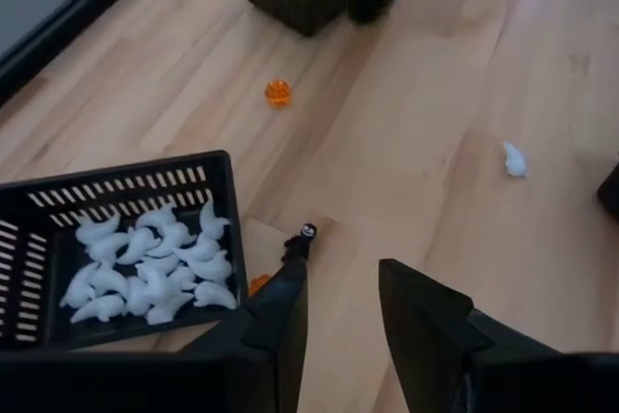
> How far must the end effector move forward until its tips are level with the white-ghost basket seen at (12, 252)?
11.9 cm
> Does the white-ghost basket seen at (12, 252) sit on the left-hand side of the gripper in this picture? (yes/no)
yes
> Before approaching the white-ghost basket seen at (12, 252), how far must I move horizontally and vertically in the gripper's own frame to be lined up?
left 20.6 cm, down 5.0 cm
